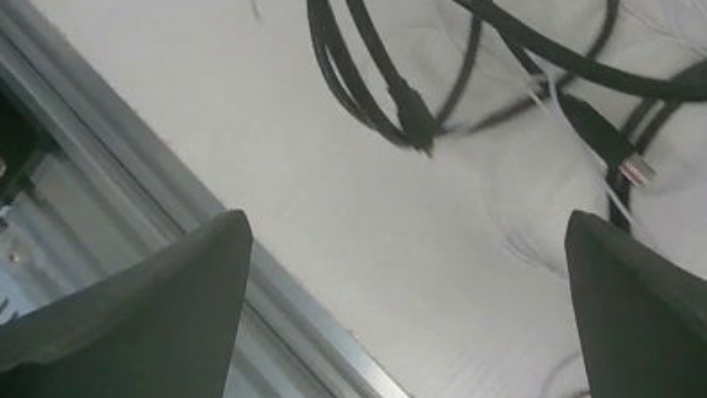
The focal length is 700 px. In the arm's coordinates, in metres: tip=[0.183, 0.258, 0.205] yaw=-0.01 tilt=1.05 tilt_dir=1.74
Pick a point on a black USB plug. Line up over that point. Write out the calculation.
Black USB plug: at (595, 131)
Spot straight below the gripper: (527, 245)
Gap right in the image ≈ 0.033 m
Gap up in the image ≈ 0.052 m
Image right, in the arm's axes = (cos(yaw), sin(yaw)) = (cos(-0.01), sin(-0.01)) = (1.000, -0.010)
Image up, in the arm's axes = (-sin(yaw), cos(yaw)) = (0.010, 1.000)
Move = gap right × image right + gap up × image up = 0.033 × (1.000, -0.010) + 0.052 × (0.010, 1.000) = (0.034, 0.052) m
New position = tip + move = (0.183, 0.258) + (0.034, 0.052) = (0.217, 0.310) m
Distance to move = √(0.034² + 0.052²) = 0.062 m
Already lined up (within 0.02 m)? 0.062 ≥ 0.02, so no
